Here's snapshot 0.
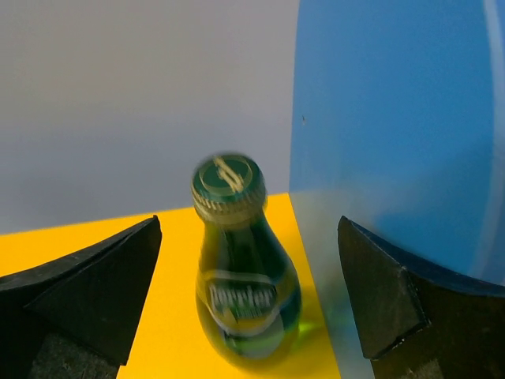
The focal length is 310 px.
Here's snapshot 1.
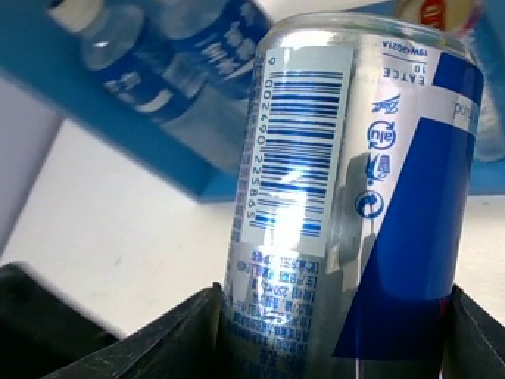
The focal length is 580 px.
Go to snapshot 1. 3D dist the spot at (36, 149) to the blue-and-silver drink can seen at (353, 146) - 30.1 in
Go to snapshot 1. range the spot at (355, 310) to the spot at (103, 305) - 20.8 in
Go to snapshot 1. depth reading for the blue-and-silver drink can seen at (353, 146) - 4.4 in
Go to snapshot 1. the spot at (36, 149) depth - 32.1 in
